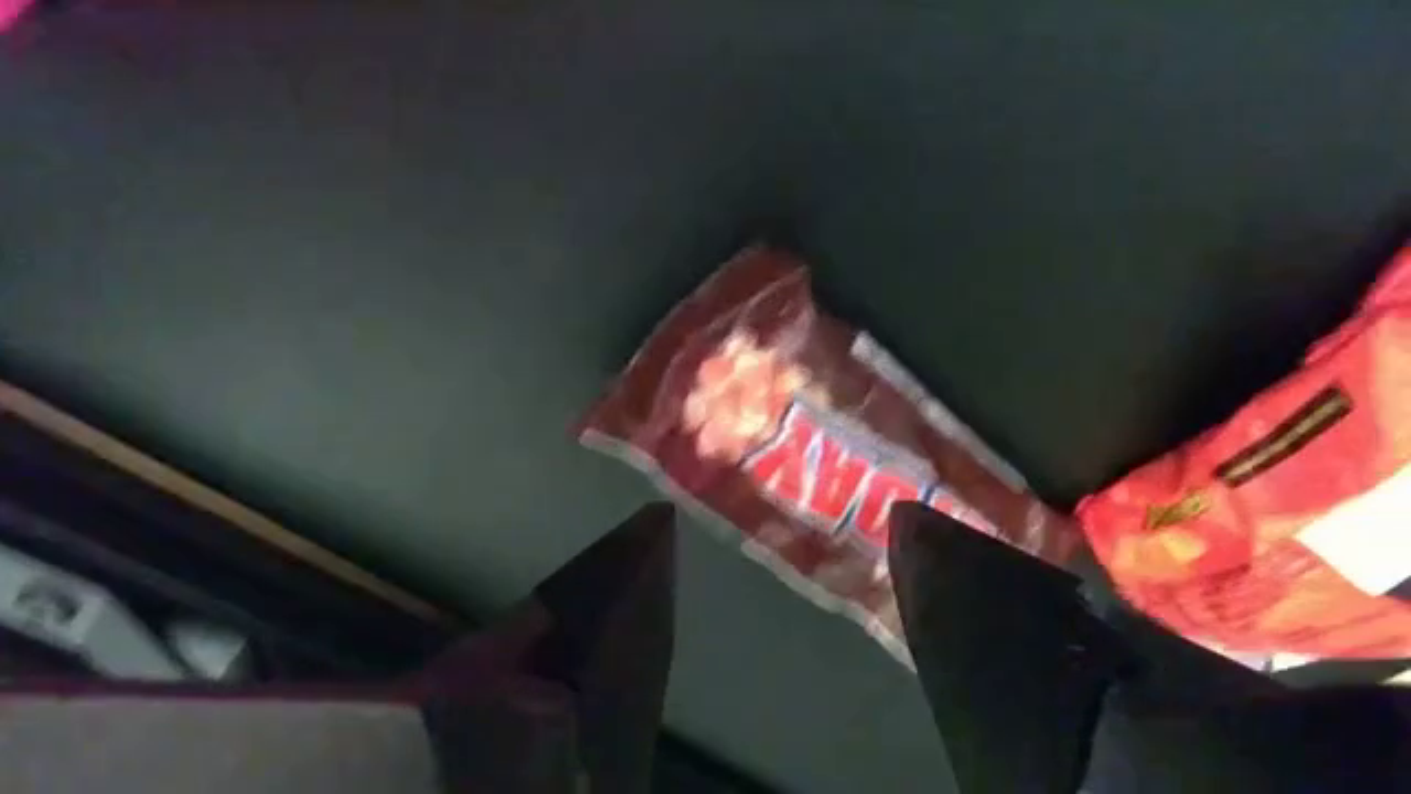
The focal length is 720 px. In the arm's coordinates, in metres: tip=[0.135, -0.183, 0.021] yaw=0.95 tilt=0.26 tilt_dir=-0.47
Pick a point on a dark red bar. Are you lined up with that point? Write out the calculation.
Dark red bar: pixel (821, 462)
Where the gripper would land: (770, 486)
Error right in the image ~ 0.008 m
Error up in the image ~ 0.004 m
Image right, in the arm's axes = (cos(yaw), sin(yaw)) = (cos(0.95), sin(0.95)) = (0.582, 0.813)
Image up, in the arm's axes = (-sin(yaw), cos(yaw)) = (-0.813, 0.582)
Move = error right * image right + error up * image up = 0.008 * (0.582, 0.813) + 0.004 * (-0.813, 0.582) = (0.001, 0.009) m
Target = tip + move = (0.135, -0.183) + (0.001, 0.009) = (0.136, -0.174) m
Length of the move = sqrt(0.001**2 + 0.009**2) = 0.009 m
Lined up (within 0.02 m)? 0.009 < 0.02, so yes
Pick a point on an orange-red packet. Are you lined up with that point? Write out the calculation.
Orange-red packet: pixel (1257, 497)
Where the gripper would land: (770, 486)
Error right in the image ~ 0.080 m
Error up in the image ~ 0.000 m
Image right, in the arm's axes = (cos(yaw), sin(yaw)) = (cos(0.95), sin(0.95)) = (0.582, 0.813)
Image up, in the arm's axes = (-sin(yaw), cos(yaw)) = (-0.813, 0.582)
Move = error right * image right + error up * image up = 0.080 * (0.582, 0.813) + 0.000 * (-0.813, 0.582) = (0.047, 0.065) m
Target = tip + move = (0.135, -0.183) + (0.047, 0.065) = (0.182, -0.118) m
Length of the move = sqrt(0.047**2 + 0.065**2) = 0.080 m
Lined up (within 0.02 m)? 0.080 >= 0.02, so no
